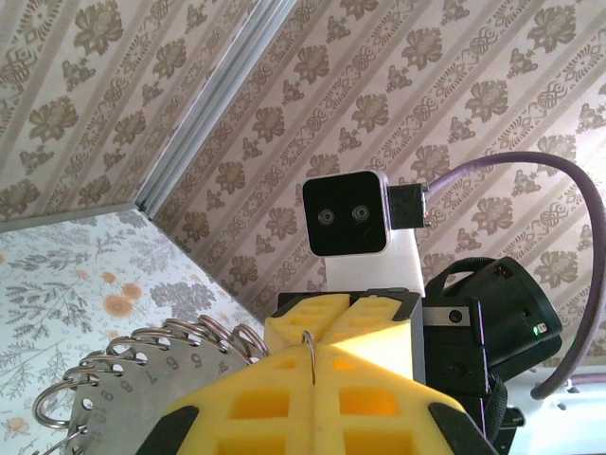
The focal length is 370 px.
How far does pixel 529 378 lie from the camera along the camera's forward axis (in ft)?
0.907

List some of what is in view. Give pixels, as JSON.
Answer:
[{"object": "keyring", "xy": [311, 343]}]

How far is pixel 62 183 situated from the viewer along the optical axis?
575 mm

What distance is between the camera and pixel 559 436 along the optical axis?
0.265 meters

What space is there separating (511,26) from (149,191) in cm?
73.4

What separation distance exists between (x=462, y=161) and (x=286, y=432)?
66.0 cm

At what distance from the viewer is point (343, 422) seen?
0.060m

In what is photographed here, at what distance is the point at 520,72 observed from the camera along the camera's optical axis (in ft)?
1.950

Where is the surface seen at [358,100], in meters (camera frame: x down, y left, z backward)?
(-0.230, -0.094, -0.666)

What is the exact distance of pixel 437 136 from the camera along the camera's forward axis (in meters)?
0.643

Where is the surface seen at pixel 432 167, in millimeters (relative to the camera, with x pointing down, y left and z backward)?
(-108, -224, -654)

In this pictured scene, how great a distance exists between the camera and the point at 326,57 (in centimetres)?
66.7

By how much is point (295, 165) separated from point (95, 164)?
34.8cm

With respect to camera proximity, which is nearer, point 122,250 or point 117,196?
point 122,250

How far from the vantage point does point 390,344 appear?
11.3 cm

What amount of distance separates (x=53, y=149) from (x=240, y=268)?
0.401 meters

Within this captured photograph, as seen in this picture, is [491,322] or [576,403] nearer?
[491,322]

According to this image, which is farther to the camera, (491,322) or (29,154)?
(29,154)
